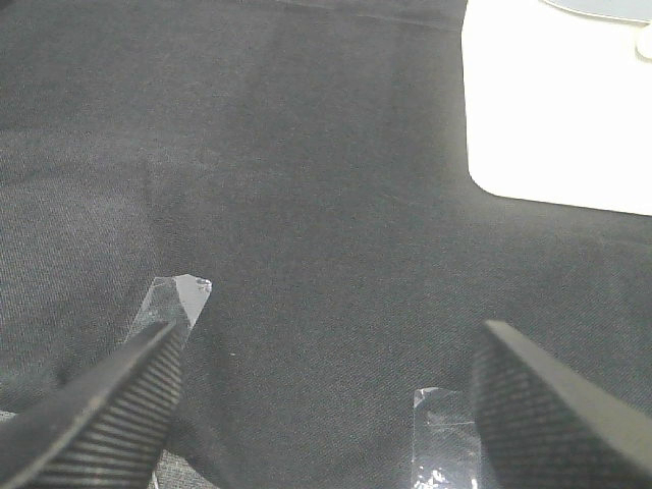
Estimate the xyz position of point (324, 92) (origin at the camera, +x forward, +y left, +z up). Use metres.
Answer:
(0.541, 0.002, 0.143)

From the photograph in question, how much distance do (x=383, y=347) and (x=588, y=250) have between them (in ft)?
0.643

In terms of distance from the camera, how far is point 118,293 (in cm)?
39.4

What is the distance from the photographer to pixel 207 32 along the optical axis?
602 mm

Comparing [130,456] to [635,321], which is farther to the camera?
[635,321]

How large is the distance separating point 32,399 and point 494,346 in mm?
342

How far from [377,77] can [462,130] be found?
0.376ft

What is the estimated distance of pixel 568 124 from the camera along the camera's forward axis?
0.399 m

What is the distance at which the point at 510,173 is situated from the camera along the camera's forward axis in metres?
0.451

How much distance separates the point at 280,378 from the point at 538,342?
0.619ft

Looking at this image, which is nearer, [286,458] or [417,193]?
[286,458]

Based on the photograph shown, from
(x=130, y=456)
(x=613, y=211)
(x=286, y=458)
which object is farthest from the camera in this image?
(x=613, y=211)

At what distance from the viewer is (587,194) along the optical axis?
1.463 feet

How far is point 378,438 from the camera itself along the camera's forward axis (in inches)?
13.15

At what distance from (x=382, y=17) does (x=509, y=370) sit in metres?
0.595

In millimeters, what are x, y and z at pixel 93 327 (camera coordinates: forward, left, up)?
(377, 171, -74)

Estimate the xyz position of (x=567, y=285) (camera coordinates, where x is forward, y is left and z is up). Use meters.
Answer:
(0.405, -0.191, -0.046)

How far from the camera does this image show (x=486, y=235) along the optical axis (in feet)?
1.419

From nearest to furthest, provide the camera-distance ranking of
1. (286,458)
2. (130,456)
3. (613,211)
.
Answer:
(130,456) < (286,458) < (613,211)

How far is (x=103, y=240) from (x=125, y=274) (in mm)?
41

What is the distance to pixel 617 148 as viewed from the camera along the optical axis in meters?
0.404

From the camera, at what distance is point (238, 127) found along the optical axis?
1.660 ft
